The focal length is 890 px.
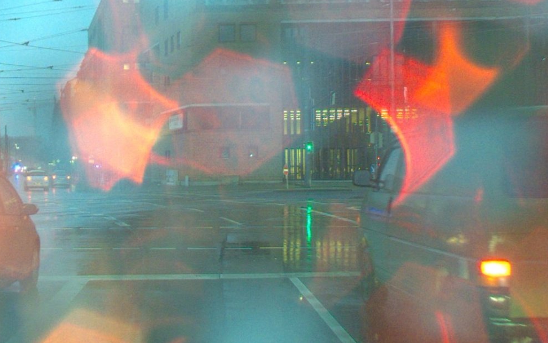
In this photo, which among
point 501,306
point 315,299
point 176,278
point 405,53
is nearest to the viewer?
point 501,306

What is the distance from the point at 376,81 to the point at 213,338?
44.4 m

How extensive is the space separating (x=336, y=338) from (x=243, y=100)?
67858 mm

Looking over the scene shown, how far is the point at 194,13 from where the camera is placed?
7491cm

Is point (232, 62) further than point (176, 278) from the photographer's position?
Yes

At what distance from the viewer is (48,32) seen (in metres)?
18.9

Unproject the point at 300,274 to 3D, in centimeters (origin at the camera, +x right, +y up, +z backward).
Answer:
(37, -138, -1265)

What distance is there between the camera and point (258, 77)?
247 feet

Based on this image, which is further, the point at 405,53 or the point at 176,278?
the point at 405,53

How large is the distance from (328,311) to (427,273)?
2235mm

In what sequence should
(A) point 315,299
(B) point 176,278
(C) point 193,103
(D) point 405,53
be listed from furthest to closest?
(C) point 193,103 > (D) point 405,53 > (B) point 176,278 > (A) point 315,299

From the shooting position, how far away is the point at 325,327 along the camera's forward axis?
8325 millimetres

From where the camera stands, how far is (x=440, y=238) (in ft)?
20.9

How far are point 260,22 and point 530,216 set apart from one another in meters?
70.1

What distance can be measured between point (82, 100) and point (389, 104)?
3384cm

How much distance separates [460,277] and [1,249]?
4236mm

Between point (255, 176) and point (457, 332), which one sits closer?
point (457, 332)

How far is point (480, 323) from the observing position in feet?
20.3

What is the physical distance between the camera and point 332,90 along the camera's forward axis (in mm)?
51450

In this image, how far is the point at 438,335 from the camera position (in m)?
6.21

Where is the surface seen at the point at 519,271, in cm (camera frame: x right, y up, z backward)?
(168, -65, -624)

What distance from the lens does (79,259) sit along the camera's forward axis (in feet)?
27.2

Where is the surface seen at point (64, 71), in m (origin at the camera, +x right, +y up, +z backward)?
(-4.54, 2.06, -19.12)
